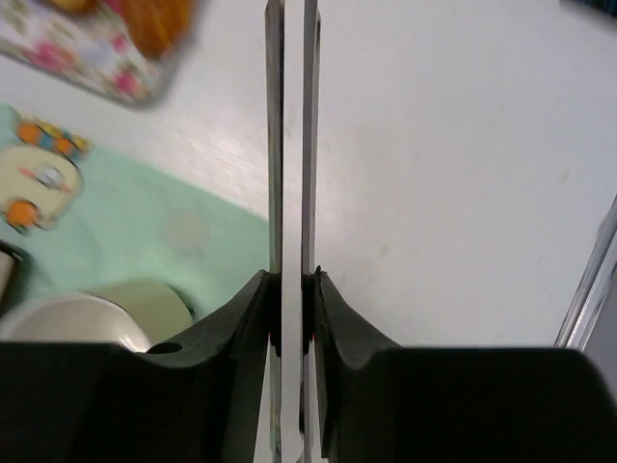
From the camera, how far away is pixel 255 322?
0.304 feet

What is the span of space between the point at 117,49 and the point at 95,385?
33.2cm

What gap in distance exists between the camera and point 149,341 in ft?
0.621

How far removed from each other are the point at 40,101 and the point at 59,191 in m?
0.071

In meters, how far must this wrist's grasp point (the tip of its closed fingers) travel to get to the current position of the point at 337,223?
0.162

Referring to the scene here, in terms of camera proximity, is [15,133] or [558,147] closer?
[15,133]

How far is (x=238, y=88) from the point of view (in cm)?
30.0

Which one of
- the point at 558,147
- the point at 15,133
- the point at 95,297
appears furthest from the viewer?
the point at 558,147

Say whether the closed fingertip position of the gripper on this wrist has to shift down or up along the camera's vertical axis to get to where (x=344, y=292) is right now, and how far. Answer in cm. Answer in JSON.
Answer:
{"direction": "down", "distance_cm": 2.8}

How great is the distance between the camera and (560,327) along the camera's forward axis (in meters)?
0.320

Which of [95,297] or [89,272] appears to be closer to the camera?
[95,297]

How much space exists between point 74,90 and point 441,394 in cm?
34.9

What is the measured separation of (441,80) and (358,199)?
121mm

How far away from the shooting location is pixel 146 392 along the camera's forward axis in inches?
1.46

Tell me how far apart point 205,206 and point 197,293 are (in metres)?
0.069

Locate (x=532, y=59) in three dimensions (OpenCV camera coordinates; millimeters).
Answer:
(189, -151, 316)

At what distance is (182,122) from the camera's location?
298 mm

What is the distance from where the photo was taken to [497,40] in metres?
0.314

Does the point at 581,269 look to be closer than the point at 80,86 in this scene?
No

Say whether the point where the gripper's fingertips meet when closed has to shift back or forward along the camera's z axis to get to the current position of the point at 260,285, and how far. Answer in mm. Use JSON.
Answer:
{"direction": "back", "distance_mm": 25}

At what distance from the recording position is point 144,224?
0.296 meters

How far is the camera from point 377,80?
307mm

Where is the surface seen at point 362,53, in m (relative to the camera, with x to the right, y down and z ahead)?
(0.044, -0.150, 0.306)

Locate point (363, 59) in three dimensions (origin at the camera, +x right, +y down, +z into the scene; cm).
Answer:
(4.5, -14.5, 30.6)

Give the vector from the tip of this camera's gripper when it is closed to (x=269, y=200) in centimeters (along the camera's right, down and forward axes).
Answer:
(-2.5, -4.6, 15.3)

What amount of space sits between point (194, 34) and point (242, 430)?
311 mm

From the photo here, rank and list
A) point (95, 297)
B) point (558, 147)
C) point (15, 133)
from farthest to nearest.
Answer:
1. point (558, 147)
2. point (15, 133)
3. point (95, 297)
